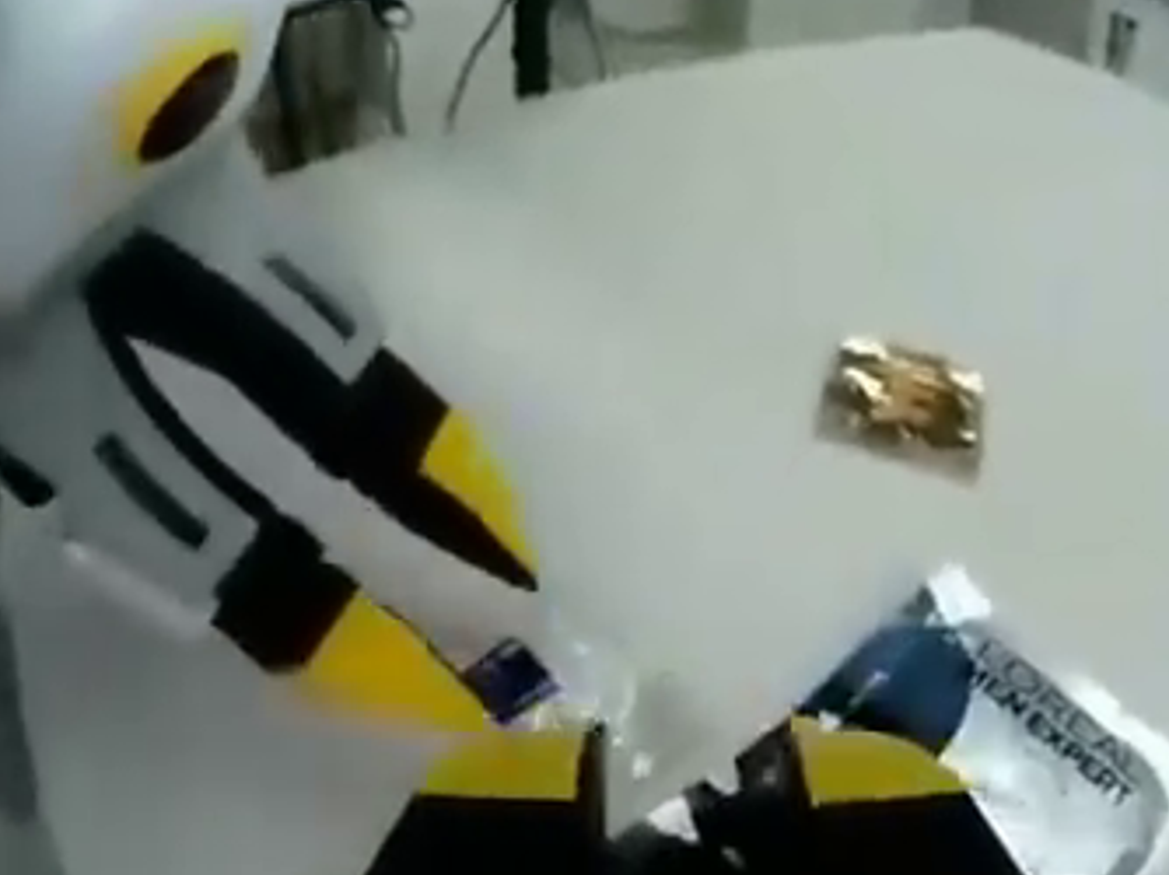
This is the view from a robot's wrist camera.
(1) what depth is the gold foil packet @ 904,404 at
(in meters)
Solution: Roughly 0.286 meters
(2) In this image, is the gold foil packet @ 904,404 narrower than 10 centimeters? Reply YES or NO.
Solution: YES
